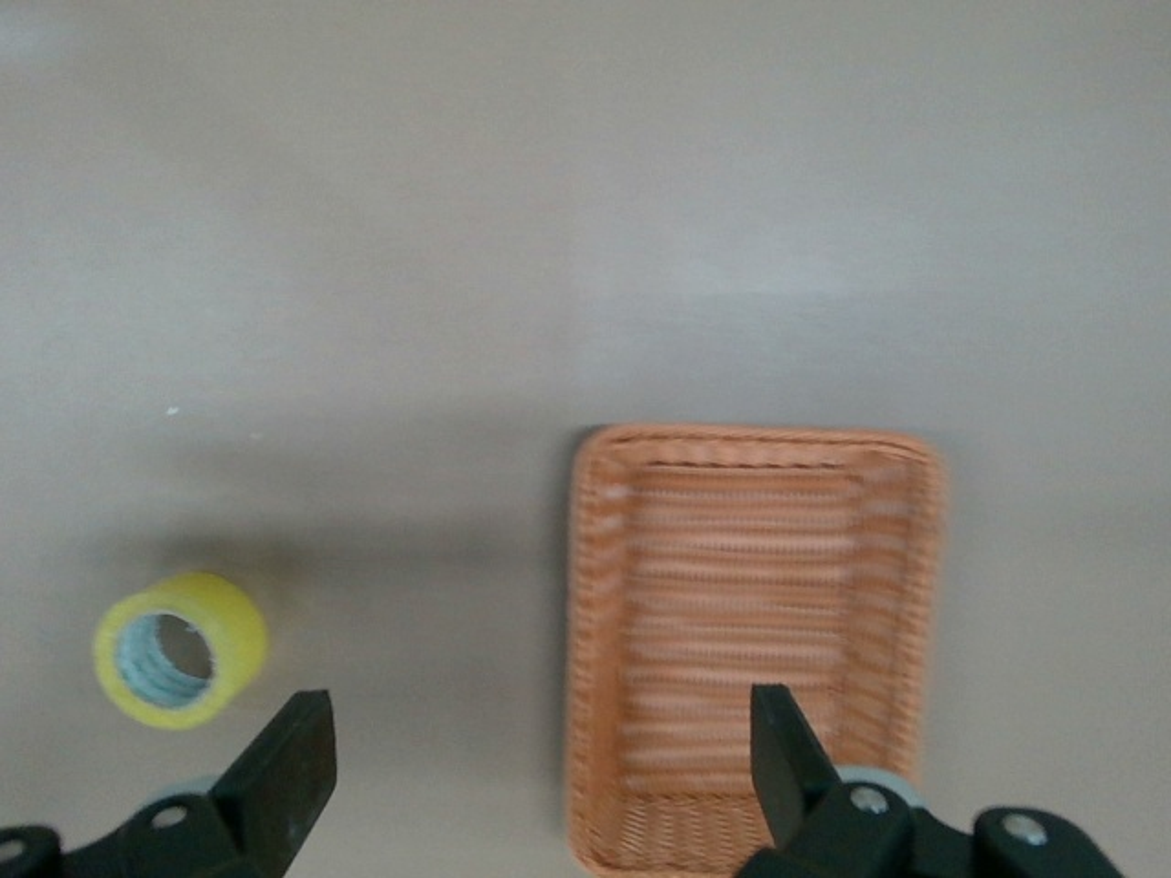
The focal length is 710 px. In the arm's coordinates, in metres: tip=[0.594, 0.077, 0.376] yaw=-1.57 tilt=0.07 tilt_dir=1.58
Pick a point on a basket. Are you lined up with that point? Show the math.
Basket: at (741, 556)
Where the gripper would land: (601, 472)
Error right in the image ≈ 0.104 m
Error up in the image ≈ -0.073 m
Image right, in the arm's axes = (cos(yaw), sin(yaw)) = (cos(-1.57), sin(-1.57)) = (0.001, -1.000)
Image up, in the arm's axes = (-sin(yaw), cos(yaw)) = (1.000, 0.001)
Move = error right × image right + error up × image up = 0.104 × (0.001, -1.000) + (-0.073) × (1.000, 0.001) = (-0.073, -0.104) m
New position = tip + move = (0.594, 0.077) + (-0.073, -0.104) = (0.521, -0.027) m
Length of the move = √((-0.073)² + (-0.104)²) = 0.127 m
Lined up (within 0.02 m)? 0.127 ≥ 0.02, so no
